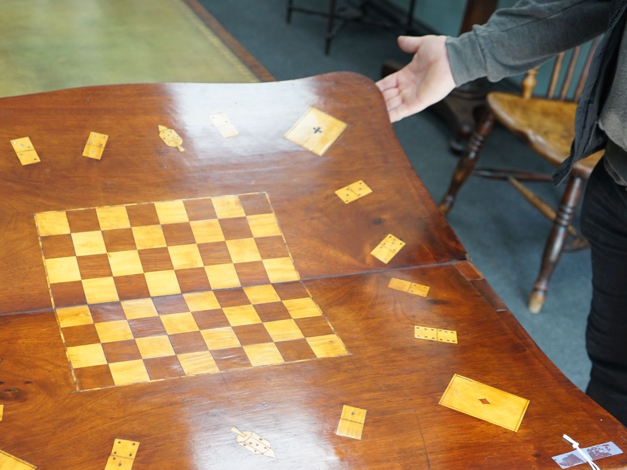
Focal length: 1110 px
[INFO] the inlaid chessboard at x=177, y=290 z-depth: 1.4 meters.
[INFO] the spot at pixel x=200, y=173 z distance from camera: 1.5 meters.
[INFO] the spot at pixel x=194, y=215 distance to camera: 1.5 meters.
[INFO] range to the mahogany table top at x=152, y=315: 1.3 meters.
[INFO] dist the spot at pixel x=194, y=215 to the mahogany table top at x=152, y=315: 0.2 meters.
